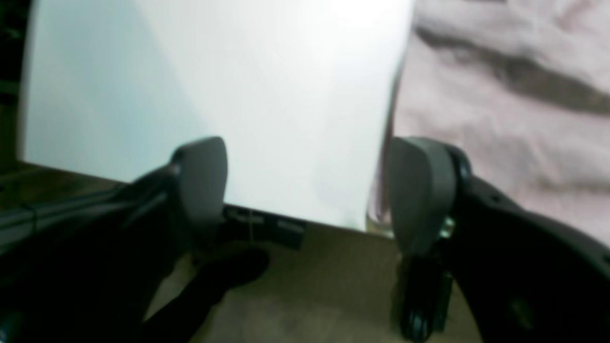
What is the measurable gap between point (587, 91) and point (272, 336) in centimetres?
104.2

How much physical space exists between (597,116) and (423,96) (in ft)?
0.357

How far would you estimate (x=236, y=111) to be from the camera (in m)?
0.196

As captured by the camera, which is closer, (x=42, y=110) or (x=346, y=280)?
(x=42, y=110)

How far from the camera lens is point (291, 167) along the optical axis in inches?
7.70

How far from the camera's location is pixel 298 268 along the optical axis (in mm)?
933

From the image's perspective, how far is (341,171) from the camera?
192mm

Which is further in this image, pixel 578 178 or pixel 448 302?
pixel 448 302

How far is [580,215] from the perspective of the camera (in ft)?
0.583

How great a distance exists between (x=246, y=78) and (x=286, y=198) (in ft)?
0.286

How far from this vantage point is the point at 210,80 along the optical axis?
0.641ft

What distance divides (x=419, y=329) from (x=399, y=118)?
853mm

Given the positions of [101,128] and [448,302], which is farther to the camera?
[448,302]

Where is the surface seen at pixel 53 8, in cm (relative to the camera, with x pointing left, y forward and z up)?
(18.2, 20.2, 11.8)

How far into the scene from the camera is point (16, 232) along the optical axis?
422 millimetres

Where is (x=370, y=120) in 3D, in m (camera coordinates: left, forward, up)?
(-0.044, 0.186, 0.034)

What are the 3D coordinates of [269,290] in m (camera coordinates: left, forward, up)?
(0.121, 0.951, -0.406)

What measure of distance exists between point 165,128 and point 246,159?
0.063 m

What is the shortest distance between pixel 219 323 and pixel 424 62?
3.529 feet

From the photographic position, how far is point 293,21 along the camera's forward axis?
18.5cm

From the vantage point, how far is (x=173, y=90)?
0.199 metres
